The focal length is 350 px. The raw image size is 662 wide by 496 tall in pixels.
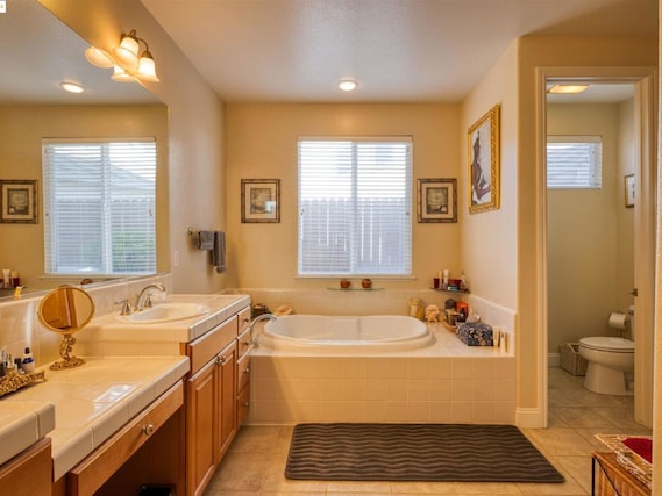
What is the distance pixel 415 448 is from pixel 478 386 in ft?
2.03

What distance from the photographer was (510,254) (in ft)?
7.84

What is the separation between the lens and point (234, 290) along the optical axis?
137 inches

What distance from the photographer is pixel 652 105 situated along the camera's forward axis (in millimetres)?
2237

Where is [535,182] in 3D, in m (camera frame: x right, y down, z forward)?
(1.35, -0.43, 2.27)

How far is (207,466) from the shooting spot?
165 cm

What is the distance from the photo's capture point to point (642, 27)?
2.14 m

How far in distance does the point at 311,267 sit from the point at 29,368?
2.48 meters

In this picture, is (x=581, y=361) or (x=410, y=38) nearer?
(x=410, y=38)

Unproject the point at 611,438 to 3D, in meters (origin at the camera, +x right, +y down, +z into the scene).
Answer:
(1.08, 0.74, 1.32)

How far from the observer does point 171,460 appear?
1.44 metres

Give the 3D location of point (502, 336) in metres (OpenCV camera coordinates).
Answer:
(1.22, 0.63, 2.45)

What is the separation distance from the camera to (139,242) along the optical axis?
1995mm

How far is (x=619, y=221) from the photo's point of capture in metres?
3.28

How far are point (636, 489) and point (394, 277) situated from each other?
96.5 inches

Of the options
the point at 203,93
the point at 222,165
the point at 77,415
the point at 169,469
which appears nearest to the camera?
the point at 77,415

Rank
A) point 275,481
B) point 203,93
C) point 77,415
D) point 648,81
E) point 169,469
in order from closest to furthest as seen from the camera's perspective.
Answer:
point 77,415 → point 169,469 → point 275,481 → point 648,81 → point 203,93

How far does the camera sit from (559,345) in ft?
11.1

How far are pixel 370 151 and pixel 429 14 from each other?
1495 mm

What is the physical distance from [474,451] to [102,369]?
1973mm

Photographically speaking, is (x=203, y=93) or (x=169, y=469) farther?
(x=203, y=93)

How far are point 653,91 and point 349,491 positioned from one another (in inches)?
121

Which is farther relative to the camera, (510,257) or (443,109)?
(443,109)
